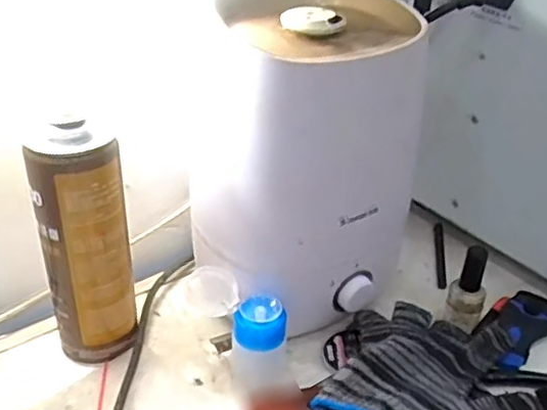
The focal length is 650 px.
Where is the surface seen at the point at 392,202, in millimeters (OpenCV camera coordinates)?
(97, -2, 531)

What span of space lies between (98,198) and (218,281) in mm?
127

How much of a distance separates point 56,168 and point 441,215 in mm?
416

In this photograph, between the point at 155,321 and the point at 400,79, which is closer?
the point at 400,79

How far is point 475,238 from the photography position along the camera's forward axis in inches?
26.30

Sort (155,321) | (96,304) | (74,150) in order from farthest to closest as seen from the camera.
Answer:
(155,321)
(96,304)
(74,150)

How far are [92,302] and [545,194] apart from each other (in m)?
0.405

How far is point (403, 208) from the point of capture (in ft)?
1.821

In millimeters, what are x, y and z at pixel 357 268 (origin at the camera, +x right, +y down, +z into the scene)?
(69, 52, 533)

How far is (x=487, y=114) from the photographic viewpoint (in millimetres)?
610

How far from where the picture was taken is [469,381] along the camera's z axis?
19.77 inches

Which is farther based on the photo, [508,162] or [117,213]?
[508,162]

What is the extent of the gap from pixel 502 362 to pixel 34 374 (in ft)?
1.267

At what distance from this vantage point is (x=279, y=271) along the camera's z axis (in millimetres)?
503

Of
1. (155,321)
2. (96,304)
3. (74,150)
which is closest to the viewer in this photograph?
(74,150)

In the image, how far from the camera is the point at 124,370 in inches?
20.27

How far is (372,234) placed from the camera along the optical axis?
532 millimetres

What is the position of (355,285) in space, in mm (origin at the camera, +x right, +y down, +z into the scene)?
(68, 67, 538)

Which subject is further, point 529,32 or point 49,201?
point 529,32

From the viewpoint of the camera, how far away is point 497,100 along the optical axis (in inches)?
23.54

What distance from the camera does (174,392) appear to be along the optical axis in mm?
507

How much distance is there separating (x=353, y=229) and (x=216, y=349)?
6.21 inches

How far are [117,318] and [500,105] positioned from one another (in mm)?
390
